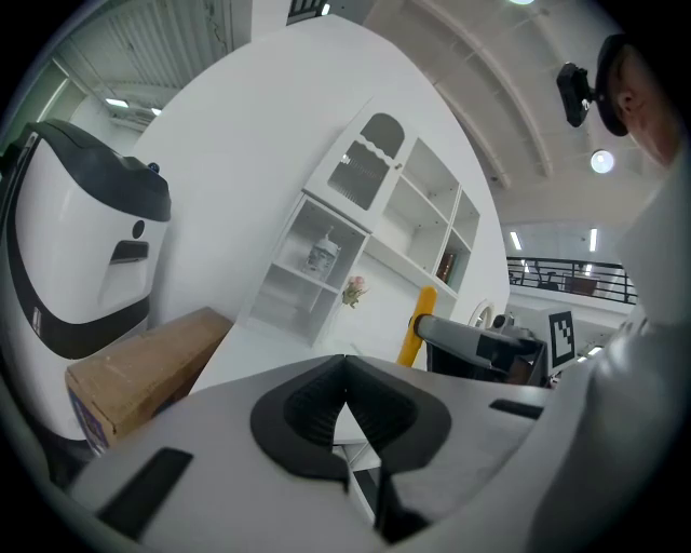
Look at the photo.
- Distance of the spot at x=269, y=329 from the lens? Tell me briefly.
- Around 57 cm.
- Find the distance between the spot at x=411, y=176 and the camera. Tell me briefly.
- About 95 cm from the camera.
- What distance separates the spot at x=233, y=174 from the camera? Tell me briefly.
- The spot at x=233, y=174 sits about 60 cm away.
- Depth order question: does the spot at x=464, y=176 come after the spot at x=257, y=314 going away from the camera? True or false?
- true
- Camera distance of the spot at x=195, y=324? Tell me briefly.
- 45 cm or so.
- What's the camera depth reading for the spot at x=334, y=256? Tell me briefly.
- Around 61 cm.
